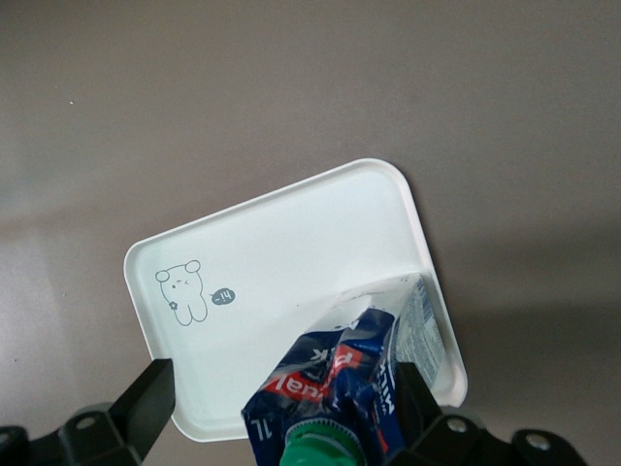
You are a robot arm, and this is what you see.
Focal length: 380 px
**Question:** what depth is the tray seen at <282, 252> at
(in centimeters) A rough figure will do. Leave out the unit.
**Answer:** 34

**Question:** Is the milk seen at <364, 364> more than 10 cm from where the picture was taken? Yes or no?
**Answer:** Yes

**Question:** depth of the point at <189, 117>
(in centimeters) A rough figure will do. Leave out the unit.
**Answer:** 36

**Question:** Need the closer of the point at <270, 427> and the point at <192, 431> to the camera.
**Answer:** point at <270, 427>

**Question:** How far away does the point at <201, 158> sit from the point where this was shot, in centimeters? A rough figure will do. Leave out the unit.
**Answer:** 36

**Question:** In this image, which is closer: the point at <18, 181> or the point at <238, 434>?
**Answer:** point at <238, 434>

